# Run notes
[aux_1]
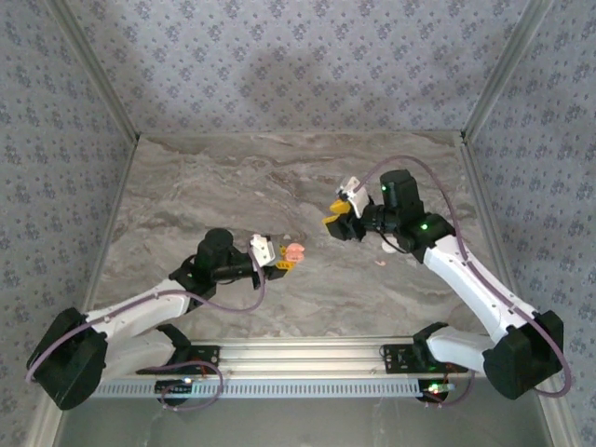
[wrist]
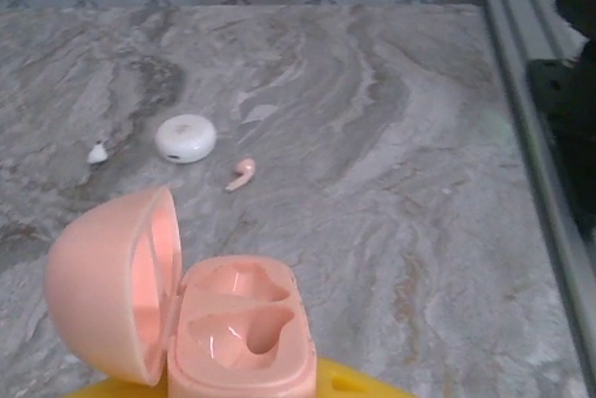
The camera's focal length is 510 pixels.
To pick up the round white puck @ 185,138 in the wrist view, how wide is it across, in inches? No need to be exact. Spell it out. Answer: two inches
